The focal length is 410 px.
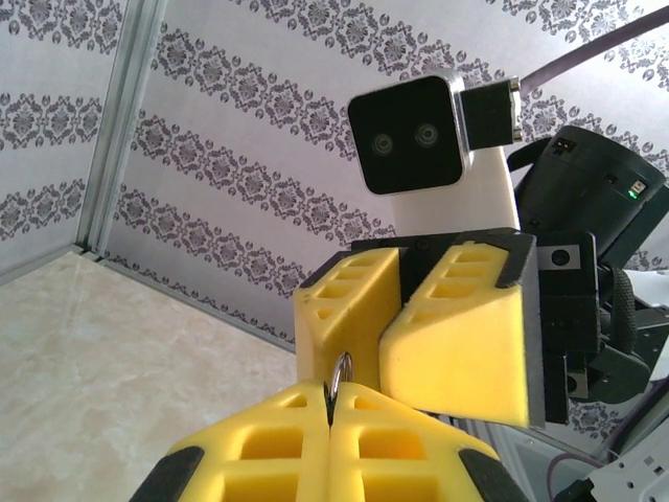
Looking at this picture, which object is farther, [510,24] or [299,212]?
[299,212]

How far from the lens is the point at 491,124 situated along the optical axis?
15.2 centimetres

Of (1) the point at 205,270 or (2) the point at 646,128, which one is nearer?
(2) the point at 646,128

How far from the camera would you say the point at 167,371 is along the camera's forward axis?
523 mm

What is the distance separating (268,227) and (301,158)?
130 mm

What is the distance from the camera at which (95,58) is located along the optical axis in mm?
568

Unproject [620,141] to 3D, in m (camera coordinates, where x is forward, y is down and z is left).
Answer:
(0.584, -0.162, -0.421)

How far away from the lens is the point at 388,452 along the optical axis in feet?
0.243

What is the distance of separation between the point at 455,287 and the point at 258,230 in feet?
2.006

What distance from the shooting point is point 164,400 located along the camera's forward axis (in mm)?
483

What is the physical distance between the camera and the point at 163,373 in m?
0.517

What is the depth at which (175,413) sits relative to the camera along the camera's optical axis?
0.473m

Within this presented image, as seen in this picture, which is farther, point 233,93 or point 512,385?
point 233,93

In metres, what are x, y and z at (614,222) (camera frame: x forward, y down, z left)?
(0.197, -0.016, -0.139)

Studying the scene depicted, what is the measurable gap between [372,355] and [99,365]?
0.474 m

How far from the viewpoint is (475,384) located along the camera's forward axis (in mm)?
96

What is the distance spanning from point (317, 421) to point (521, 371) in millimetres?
55

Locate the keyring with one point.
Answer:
[340,368]
